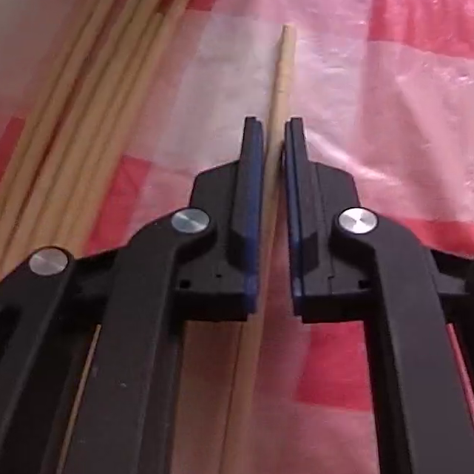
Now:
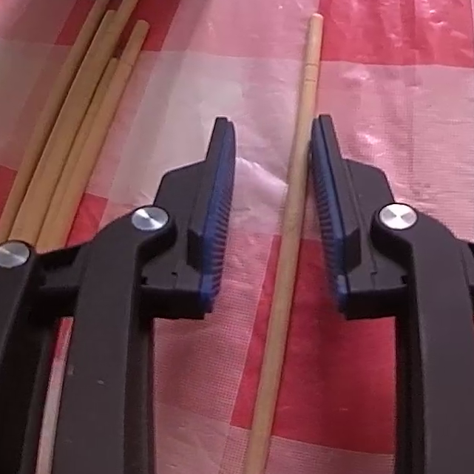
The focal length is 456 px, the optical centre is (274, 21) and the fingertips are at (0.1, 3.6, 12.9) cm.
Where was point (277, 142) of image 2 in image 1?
[340, 115]
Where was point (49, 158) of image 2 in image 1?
[82, 114]
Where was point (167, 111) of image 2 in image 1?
[223, 75]
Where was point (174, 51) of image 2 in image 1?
[227, 13]
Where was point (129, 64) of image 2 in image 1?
[175, 21]
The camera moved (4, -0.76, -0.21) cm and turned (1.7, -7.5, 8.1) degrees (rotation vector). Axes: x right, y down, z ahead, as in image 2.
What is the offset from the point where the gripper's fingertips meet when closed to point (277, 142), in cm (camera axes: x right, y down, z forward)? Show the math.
In image 1: (340, 115)
Lens distortion: small
Without the rotation = (340, 115) rotated by (-1.7, 7.5, -8.1) degrees = (417, 117)
Disparity in x = 417 − 277 = 140 px
Pixels from centre = 417 − 274 = 143 px
Depth = (focal length × move right − pixels from centre × move ahead) ÷ disparity = (456 × 4 − 143 × (-0.21)) ÷ 140 = (1824 − (-30.03)) ÷ 140 = 1854.03 ÷ 140 = 13.2 cm
Right of the camera = (x − centre x) × depth ÷ focal length = (277 − 274) × 13.2 ÷ 456 = 0.1 cm
Down from the camera = (y − centre y) × depth ÷ focal length = (142 − 21) × 13.2 ÷ 456 = 3.5 cm
From the fingertips = (right, down, depth) − fingertips = (0.1, 3.5, 13.2) − (0.1, 3.6, 12.9) = (0.0, -0.1, 0.3) cm
Would closing now pinch that exact spot? yes
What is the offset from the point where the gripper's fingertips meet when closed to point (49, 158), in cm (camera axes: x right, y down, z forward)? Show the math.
In image 1: (82, 114)
Lens distortion: too large to triangulate
Depth by eye ≈ 14.1 cm
Right of the camera ≈ -7.9 cm
Down from the camera ≈ 4.8 cm
From the fingertips = (right, down, depth) − fingertips = (-7.9, 4.8, 14.1) − (0.1, 3.6, 12.9) = (-8.0, 1.2, 1.2) cm
Would closing now pinch that exact spot? no
